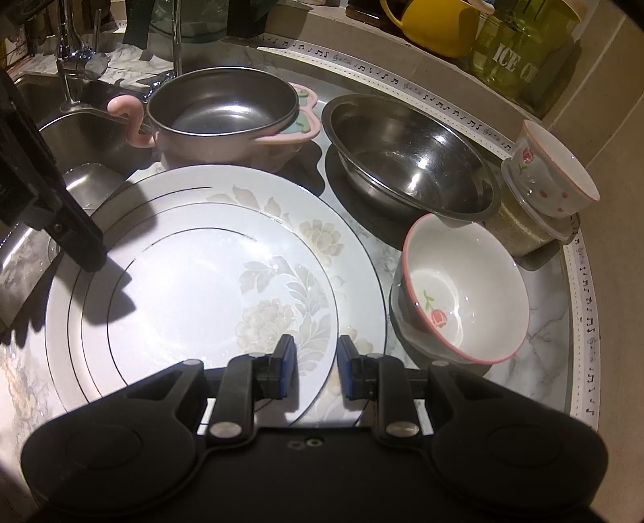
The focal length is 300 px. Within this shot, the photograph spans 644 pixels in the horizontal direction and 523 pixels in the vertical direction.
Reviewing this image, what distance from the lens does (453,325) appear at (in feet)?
0.751

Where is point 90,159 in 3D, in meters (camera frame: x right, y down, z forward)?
(-0.393, -0.199, 0.386)

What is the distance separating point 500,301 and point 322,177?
200mm

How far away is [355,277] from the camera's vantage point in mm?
190

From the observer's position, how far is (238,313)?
178 mm

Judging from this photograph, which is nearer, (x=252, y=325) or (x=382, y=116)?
(x=252, y=325)

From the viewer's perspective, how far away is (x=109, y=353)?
0.445ft

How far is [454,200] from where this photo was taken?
0.288m

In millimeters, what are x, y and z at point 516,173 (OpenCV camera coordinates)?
(206, -102, 244)

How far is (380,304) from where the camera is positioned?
0.176 m

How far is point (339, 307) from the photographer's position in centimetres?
18.6

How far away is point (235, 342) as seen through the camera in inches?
6.48

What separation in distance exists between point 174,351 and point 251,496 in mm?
130

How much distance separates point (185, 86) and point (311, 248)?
0.202 m

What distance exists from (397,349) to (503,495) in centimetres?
18.6

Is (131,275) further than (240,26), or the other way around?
(240,26)

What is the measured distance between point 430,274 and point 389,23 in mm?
315

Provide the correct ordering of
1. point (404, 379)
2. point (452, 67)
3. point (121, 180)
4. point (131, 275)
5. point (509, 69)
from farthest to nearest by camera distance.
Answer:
1. point (121, 180)
2. point (452, 67)
3. point (509, 69)
4. point (131, 275)
5. point (404, 379)

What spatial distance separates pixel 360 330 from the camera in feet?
0.571

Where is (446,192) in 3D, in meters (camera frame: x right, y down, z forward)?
(0.145, -0.090, 0.301)

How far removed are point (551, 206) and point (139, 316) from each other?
1.165ft

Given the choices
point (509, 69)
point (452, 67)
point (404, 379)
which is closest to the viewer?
point (404, 379)

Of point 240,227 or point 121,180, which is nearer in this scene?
point 240,227
